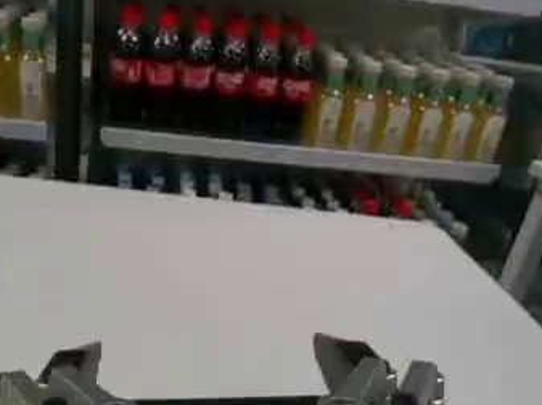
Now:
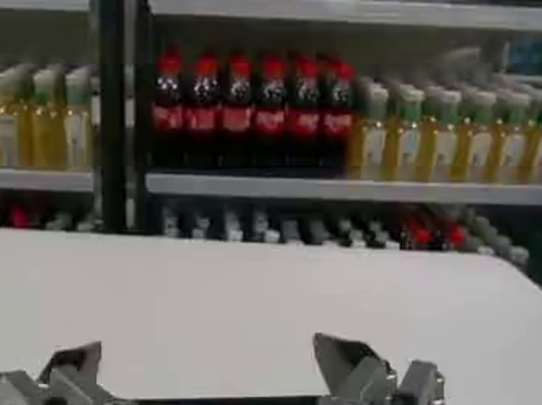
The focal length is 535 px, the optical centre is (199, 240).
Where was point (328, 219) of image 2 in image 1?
[282, 184]
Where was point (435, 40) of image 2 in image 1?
[397, 14]
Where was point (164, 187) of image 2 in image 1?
[120, 141]
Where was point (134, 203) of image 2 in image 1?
[87, 158]
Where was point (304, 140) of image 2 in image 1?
[262, 103]
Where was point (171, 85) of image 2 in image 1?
[131, 38]
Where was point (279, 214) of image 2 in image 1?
[234, 176]
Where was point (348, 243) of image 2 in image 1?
[298, 209]
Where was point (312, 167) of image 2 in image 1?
[269, 132]
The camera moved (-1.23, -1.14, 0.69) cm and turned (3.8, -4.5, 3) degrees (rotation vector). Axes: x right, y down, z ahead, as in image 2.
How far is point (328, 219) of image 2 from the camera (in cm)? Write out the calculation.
Match in image 1: (282, 184)
Lens distortion: small
With the camera's turn undone = (282, 184) rotated by (-3.8, 4.5, -3) degrees = (323, 214)
Parallax in x = 323 − 328 = -5 px, too small to triangulate
Estimated depth ≈ 136.3 cm
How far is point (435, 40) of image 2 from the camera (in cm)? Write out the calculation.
Match in image 1: (397, 14)
Lens distortion: small
With the camera's turn undone = (397, 14) rotated by (-3.8, 4.5, -3) degrees = (429, 37)
Parallax in x = 429 − 435 = -6 px, too small to triangulate
Estimated depth ≈ 136.5 cm
